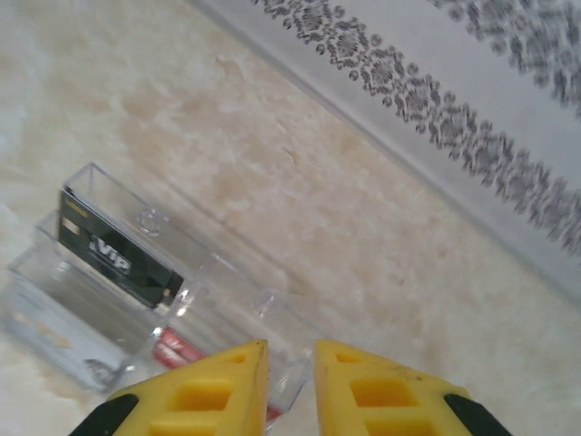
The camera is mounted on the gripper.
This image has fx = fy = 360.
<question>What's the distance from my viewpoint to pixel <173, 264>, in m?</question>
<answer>0.219 metres</answer>
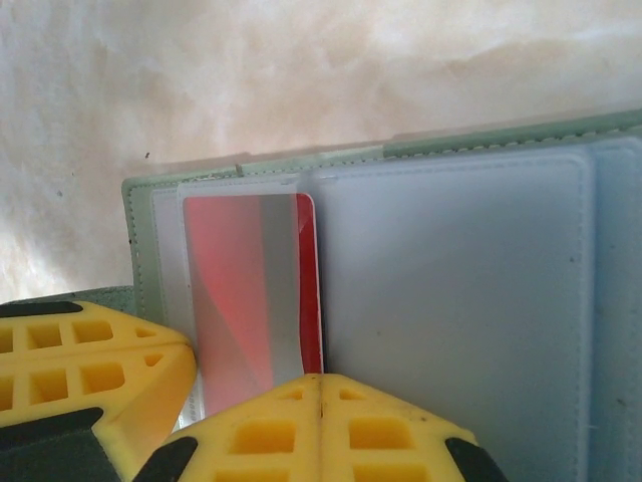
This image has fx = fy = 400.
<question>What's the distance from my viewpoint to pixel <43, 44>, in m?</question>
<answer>0.180 metres</answer>
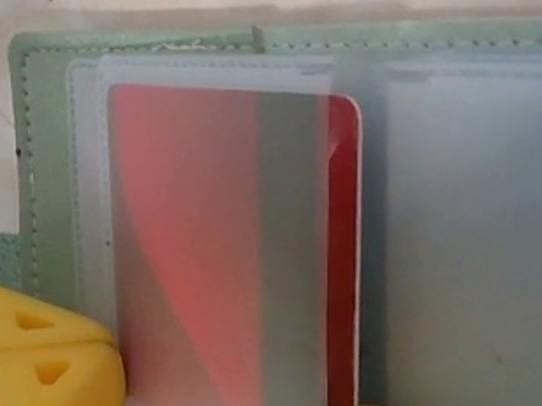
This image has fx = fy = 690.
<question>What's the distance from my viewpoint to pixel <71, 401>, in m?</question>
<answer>0.108 metres</answer>
